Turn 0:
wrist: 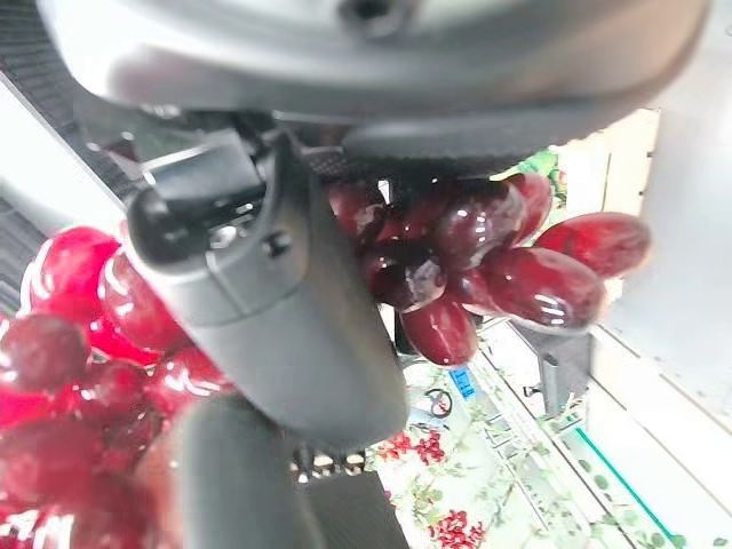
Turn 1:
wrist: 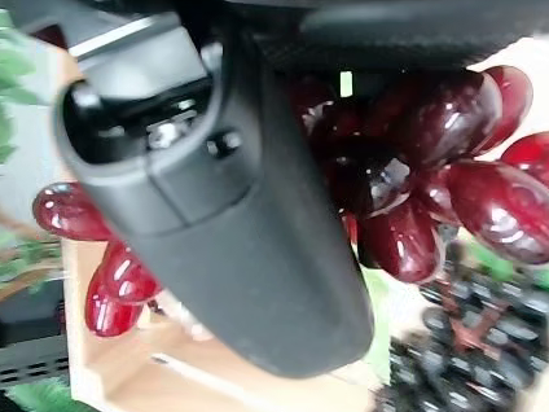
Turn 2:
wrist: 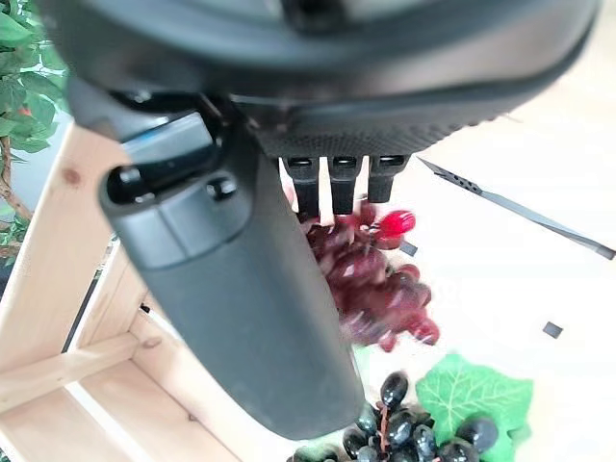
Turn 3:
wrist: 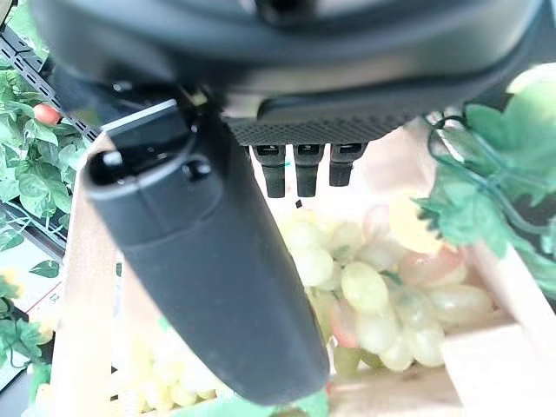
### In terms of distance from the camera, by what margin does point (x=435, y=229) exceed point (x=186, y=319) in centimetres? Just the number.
5.1

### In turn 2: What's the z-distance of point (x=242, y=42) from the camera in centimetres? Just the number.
3.8

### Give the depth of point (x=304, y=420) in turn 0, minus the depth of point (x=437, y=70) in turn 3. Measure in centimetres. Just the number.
2.4

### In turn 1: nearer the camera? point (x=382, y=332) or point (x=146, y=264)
point (x=146, y=264)

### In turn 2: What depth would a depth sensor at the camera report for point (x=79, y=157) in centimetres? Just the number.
17.0

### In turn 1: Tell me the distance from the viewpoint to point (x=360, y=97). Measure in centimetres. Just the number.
10.3

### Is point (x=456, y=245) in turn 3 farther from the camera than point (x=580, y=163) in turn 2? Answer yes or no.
no

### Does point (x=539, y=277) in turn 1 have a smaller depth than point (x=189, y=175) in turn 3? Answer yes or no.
no

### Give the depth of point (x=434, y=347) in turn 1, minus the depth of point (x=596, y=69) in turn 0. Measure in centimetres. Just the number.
25.3

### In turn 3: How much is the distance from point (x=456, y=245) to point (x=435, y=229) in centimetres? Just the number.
1.1

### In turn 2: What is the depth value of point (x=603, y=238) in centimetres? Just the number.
17.5

